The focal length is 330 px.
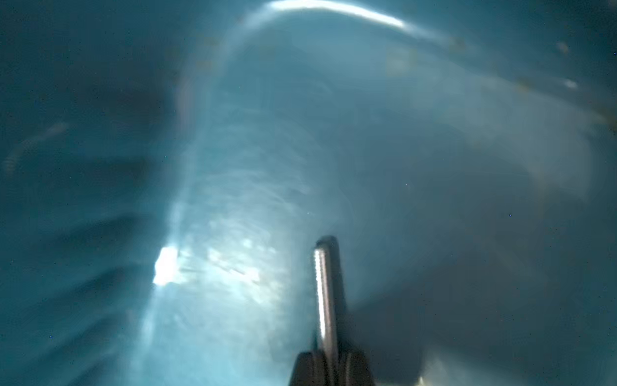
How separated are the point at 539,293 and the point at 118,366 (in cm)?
13.0

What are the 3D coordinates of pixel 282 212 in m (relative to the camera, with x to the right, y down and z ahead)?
(-0.007, 0.005, 0.095)

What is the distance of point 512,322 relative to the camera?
0.086 m

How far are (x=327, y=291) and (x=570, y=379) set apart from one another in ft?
0.230

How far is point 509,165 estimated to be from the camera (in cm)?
7.9

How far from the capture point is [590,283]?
7.9 cm

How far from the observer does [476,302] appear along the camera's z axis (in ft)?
0.287

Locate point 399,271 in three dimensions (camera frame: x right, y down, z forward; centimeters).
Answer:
(2.6, 2.0, 9.1)

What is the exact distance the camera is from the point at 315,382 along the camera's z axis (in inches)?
3.20

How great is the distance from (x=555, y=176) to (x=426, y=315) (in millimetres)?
48

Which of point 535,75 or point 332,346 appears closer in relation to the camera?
point 535,75

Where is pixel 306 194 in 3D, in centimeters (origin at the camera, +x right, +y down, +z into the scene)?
(0.0, 0.0, 9.2)

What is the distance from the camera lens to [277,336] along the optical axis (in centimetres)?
10.3

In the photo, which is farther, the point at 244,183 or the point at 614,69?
the point at 244,183

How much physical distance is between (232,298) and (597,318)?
100 millimetres

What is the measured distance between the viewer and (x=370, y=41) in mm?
79

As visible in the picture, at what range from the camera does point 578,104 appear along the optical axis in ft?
0.235

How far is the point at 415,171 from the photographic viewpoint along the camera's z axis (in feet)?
0.276

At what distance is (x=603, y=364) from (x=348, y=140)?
88 millimetres

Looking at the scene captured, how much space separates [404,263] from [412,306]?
1.2cm
